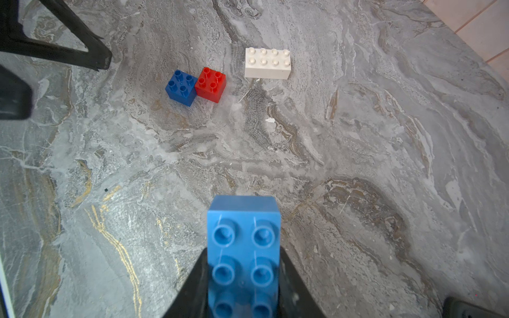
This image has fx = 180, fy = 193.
What gripper opening do I need for the red square in millimetres? Leave out the unit.
35
